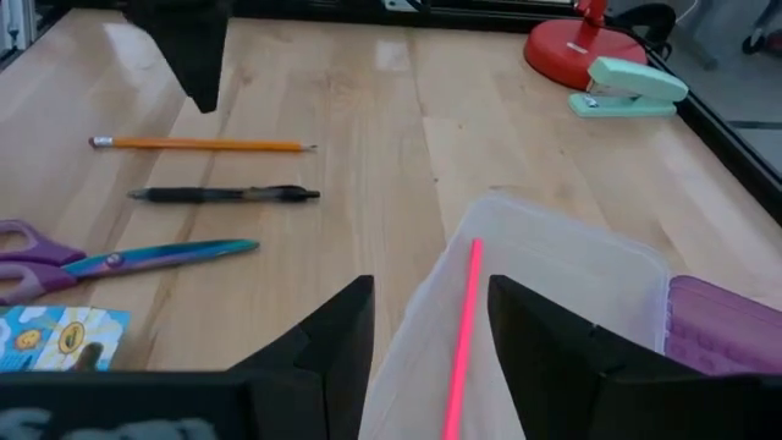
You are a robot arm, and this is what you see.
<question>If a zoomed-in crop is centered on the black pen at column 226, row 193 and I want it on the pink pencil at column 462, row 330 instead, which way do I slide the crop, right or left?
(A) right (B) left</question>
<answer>A</answer>
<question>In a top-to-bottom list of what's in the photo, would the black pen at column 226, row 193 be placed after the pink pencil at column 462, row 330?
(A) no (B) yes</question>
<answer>A</answer>
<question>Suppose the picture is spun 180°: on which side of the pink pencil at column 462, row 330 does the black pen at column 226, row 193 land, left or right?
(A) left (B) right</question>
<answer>B</answer>
